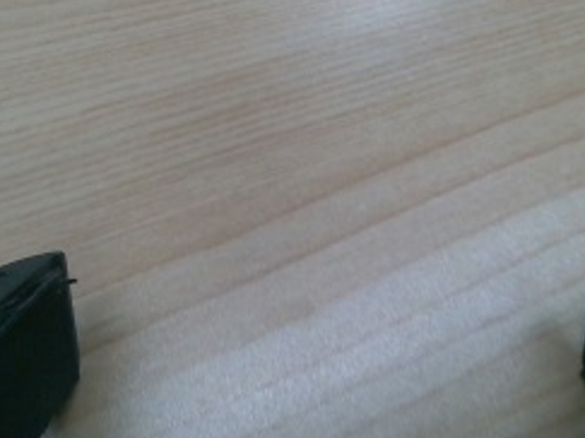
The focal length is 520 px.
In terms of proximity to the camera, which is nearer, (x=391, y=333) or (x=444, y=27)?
(x=391, y=333)

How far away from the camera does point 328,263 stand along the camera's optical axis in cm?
10.6

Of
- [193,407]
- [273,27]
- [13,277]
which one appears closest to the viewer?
[13,277]

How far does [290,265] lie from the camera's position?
0.347 feet

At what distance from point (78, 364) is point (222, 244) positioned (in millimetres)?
36

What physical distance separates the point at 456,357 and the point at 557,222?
0.125ft

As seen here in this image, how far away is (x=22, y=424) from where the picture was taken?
0.225 feet

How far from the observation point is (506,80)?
13.0 centimetres

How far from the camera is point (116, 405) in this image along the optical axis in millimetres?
92

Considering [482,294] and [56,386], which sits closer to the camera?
[56,386]

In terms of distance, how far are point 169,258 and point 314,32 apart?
0.071m

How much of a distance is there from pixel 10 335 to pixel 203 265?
44 mm

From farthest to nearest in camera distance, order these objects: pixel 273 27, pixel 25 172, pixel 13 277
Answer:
pixel 273 27 > pixel 25 172 > pixel 13 277

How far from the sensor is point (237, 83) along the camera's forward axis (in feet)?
0.423

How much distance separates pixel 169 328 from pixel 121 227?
0.083ft

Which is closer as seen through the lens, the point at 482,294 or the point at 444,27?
the point at 482,294

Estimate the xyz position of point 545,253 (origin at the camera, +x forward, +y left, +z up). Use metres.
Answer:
(0.108, -0.052, -0.007)

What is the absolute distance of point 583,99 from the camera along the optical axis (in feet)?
0.418

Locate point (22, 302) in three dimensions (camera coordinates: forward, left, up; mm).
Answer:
(69, 37, -11)

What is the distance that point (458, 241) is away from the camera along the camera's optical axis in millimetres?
109

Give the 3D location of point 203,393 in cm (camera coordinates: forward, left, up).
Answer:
(9.3, 1.6, -3.2)

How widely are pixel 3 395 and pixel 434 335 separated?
0.073 m

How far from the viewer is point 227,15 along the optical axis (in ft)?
0.459
